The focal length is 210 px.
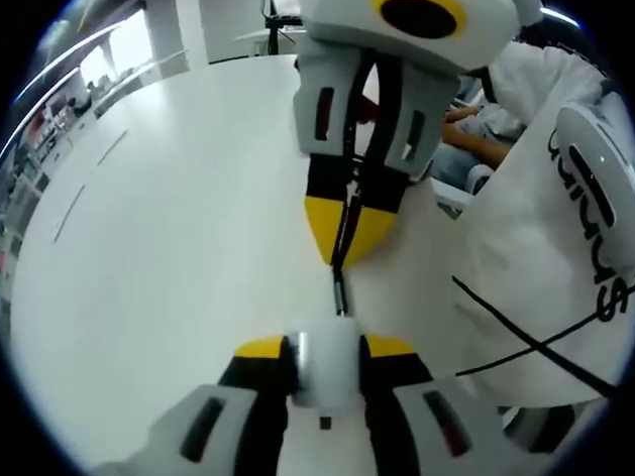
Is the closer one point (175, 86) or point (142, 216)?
point (142, 216)

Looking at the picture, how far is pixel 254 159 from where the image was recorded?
0.668 feet

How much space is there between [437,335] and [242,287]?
0.142 meters

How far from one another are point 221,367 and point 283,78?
1.553ft

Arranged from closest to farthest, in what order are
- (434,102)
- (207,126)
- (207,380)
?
(434,102) < (207,380) < (207,126)

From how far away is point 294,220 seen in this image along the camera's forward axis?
167 millimetres

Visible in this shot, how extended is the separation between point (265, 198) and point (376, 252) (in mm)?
103

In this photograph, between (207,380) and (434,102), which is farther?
(207,380)

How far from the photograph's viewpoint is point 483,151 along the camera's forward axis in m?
0.509

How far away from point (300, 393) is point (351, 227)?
0.305 feet

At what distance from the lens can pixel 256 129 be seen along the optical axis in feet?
0.768

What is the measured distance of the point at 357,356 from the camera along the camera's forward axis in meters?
0.091

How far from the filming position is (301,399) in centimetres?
7.7

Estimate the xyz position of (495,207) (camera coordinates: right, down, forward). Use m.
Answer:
(0.262, -0.046, 0.230)

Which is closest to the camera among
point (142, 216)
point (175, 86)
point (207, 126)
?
point (142, 216)

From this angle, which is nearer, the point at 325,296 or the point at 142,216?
the point at 325,296

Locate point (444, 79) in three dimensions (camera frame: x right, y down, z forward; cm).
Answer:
(6.2, -7.8, 6.8)

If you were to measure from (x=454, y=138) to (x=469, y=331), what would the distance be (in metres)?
0.648

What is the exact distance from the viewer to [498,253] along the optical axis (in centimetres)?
20.7

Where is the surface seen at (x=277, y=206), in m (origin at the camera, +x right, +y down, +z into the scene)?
(-0.034, -0.026, 0.174)

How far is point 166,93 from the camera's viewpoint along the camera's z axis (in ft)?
1.237

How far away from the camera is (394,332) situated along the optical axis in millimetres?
125

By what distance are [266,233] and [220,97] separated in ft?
1.072
